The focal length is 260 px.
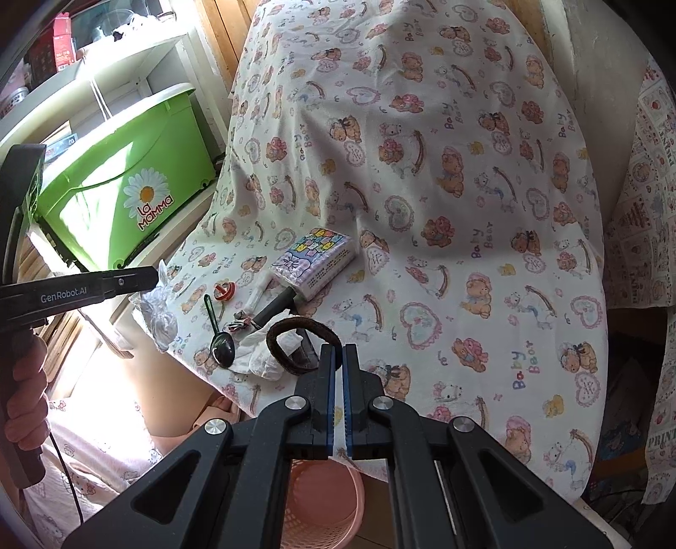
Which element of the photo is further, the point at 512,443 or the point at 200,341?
the point at 200,341

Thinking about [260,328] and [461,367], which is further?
[260,328]

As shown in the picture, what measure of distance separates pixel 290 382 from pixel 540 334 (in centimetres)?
20.1

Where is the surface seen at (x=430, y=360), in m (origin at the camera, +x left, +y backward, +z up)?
(-0.061, -0.158, -0.050)

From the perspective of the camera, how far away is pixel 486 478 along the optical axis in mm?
42

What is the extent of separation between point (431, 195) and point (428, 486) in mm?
221

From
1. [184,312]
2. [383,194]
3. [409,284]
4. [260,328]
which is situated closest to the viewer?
[409,284]

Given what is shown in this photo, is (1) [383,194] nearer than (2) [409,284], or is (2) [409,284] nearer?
(2) [409,284]

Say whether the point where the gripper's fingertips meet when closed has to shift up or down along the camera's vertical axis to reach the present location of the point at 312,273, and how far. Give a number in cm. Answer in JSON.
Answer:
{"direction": "up", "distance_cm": 4.6}

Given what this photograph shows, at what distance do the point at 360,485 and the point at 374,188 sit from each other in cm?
37.3

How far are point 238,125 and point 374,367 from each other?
14.24 inches

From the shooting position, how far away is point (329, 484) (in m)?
0.439

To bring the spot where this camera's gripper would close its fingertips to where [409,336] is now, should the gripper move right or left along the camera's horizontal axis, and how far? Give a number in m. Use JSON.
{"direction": "right", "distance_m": 0.050}

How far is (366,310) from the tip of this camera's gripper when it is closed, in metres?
0.094

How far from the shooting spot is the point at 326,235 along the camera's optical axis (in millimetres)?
257

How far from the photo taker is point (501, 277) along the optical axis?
0.202 meters

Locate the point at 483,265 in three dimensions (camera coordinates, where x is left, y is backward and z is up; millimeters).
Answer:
(-137, -217, 18)

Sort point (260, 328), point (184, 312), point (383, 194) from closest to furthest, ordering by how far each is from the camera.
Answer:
point (260, 328) < point (383, 194) < point (184, 312)

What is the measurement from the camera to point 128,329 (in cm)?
38.3

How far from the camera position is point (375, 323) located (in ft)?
0.682

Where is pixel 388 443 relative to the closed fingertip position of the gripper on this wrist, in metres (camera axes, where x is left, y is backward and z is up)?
(-0.014, 0.064, -0.010)

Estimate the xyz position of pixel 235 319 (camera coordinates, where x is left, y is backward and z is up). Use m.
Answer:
(0.101, -0.241, -0.034)

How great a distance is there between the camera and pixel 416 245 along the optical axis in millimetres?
242

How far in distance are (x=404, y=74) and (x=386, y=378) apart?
28.8 cm

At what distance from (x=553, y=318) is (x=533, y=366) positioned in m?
0.051

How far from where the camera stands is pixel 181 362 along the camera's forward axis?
0.234 m

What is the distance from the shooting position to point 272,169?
11.32 inches
